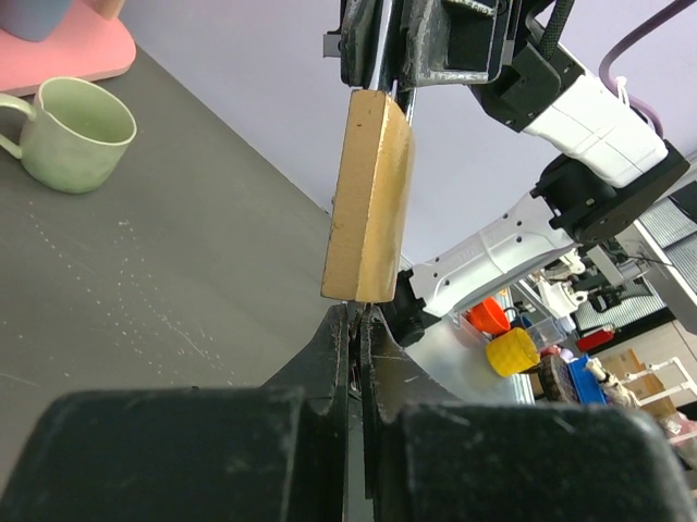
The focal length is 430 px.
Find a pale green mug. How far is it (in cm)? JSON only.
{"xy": [95, 125], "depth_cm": 46.2}
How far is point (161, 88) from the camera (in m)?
0.671
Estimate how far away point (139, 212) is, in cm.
51.1
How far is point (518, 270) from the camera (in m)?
0.539
